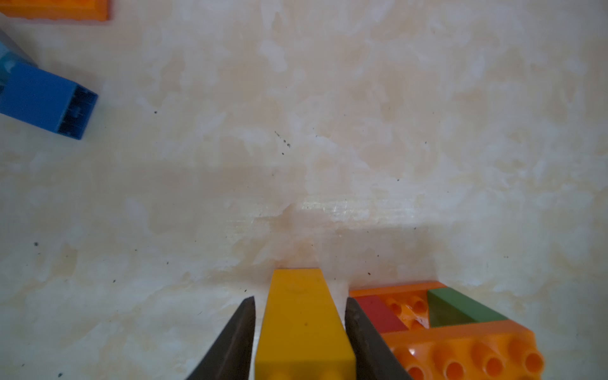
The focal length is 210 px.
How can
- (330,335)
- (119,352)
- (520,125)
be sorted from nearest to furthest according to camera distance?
1. (330,335)
2. (119,352)
3. (520,125)

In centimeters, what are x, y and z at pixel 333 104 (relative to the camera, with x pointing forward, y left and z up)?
(15.2, -2.4, 5.4)

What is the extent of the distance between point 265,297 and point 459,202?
0.149 meters

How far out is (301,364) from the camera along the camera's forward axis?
63mm

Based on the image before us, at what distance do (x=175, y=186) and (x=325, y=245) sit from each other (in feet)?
0.354

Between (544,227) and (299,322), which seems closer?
(299,322)

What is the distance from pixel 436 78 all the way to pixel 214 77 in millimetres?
161

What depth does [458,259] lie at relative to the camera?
0.149 m

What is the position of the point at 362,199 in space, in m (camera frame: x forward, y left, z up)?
(0.149, -0.044, -0.009)

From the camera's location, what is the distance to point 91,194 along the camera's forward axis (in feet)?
0.461

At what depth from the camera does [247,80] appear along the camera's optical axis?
0.493 ft

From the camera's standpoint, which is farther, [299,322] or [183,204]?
[183,204]

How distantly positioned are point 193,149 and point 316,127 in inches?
3.37

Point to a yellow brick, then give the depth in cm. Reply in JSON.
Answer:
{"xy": [303, 322], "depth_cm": 8.2}

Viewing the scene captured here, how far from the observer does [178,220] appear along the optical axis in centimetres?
14.2

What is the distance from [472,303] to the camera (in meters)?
0.117

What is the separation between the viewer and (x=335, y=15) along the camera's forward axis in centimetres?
15.7

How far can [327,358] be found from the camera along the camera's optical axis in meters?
0.064
